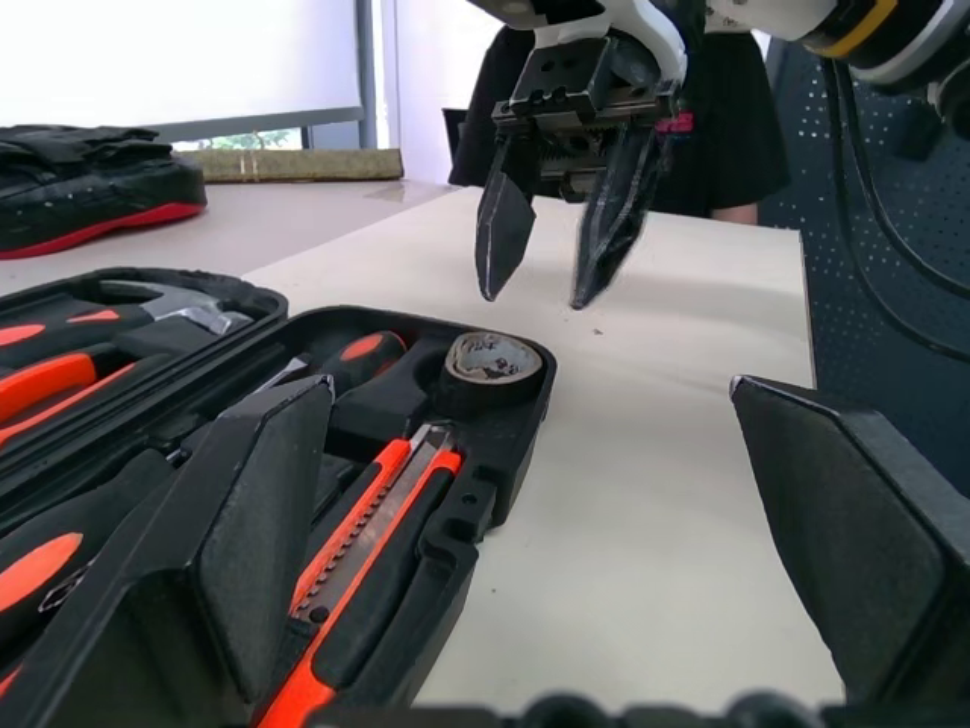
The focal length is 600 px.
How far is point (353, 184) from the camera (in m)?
0.726
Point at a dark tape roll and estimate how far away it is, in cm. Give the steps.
Location: (490, 372)
Opposite edges: (443, 370), (539, 386)
Size in pixels = √((539 - 443)² + (386 - 370)²) = 97 px
Real size ≈ 4.2 cm
Depth = focal length · real size / size in pixels = 600 · 4.2 / 97 = 26.0 cm
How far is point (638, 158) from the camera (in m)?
0.222
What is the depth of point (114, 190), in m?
0.471
